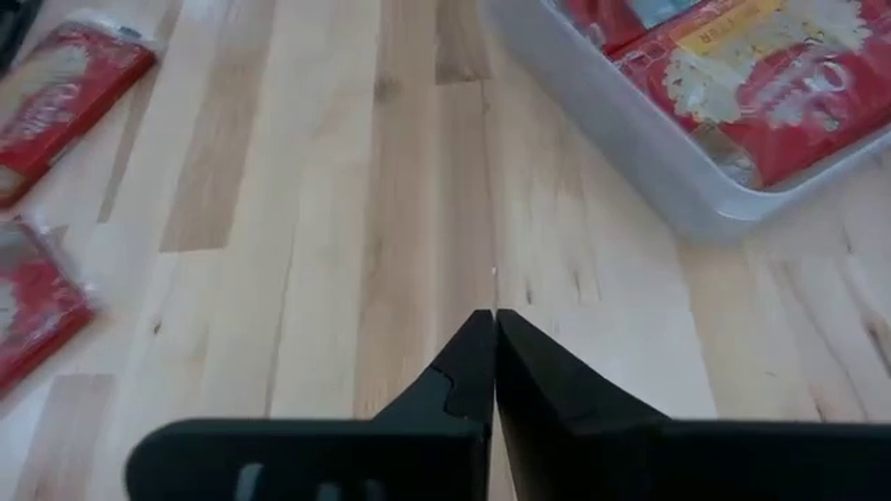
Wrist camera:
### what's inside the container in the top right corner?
there are red packets inside the container.

### Tell me how much farther the gripper must advance to line up with the tray located at (696, 183).
The approach-axis offset between the TCP and the tray located at (696, 183) is 107 millimeters.

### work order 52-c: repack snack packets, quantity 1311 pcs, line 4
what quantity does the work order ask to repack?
it asks for 1311 pcs to be repacked.

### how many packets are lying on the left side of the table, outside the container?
two

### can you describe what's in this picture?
a black gripper points out over a light wooden tabletop, with shiny red packets on the left and more of them in a grey container at the top right.

